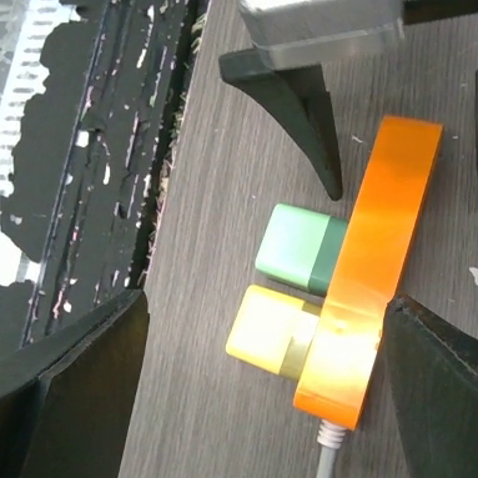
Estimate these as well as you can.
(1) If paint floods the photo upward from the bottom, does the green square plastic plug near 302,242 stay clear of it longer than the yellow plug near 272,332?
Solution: yes
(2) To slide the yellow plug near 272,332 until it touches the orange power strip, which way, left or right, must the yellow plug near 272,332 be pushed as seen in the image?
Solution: right
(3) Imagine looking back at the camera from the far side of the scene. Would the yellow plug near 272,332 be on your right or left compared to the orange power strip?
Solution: right
